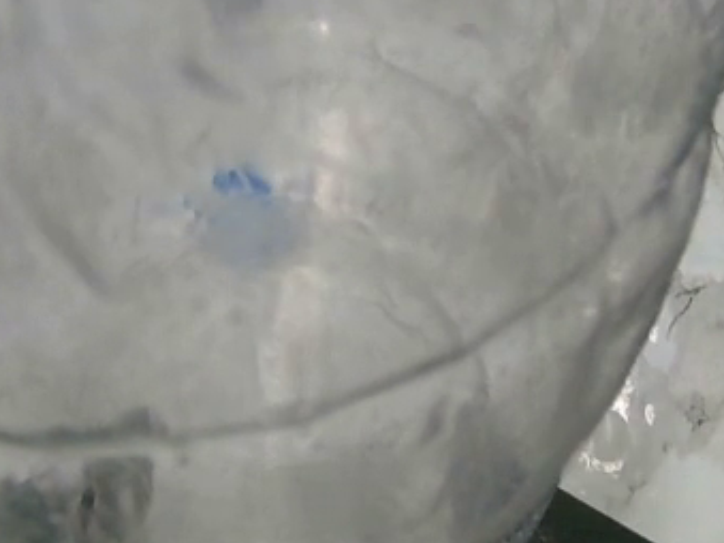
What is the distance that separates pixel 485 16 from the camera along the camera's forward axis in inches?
11.12

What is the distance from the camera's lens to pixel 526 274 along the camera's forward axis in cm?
25.6

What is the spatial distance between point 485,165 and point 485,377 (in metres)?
0.067

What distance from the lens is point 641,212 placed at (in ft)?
0.902

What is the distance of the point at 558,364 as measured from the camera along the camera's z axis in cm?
25.5

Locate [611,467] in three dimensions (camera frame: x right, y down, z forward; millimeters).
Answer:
(75, 59, 250)

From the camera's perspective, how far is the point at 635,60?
28.8 centimetres

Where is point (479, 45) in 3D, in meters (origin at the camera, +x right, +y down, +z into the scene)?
(0.038, -0.073, 0.278)

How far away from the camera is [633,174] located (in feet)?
0.913

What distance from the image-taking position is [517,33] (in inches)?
11.05

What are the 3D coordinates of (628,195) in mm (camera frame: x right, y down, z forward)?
(86, -24, 276)

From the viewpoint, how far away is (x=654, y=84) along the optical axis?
11.38 inches

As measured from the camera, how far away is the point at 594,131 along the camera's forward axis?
0.277 m
